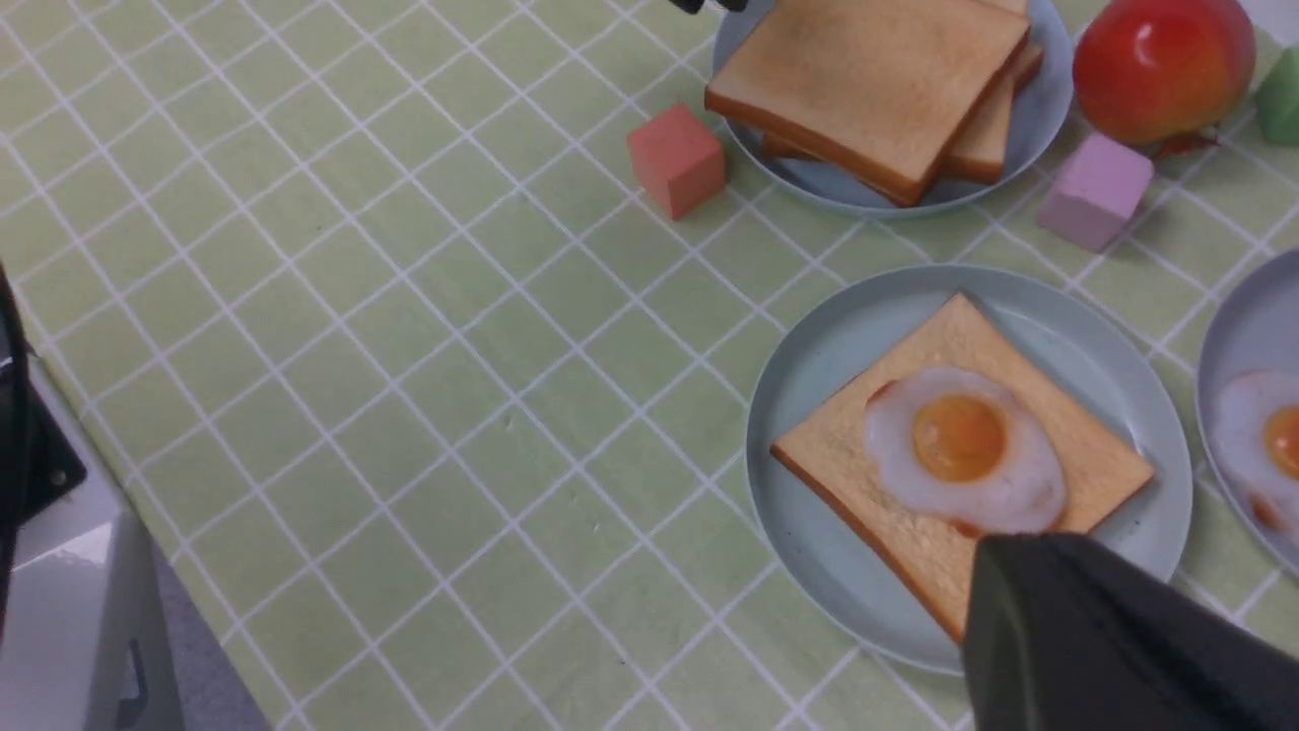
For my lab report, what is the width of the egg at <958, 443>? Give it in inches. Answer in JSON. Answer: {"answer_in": 3.5}
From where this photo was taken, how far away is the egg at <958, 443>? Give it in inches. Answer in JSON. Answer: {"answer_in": 15.5}
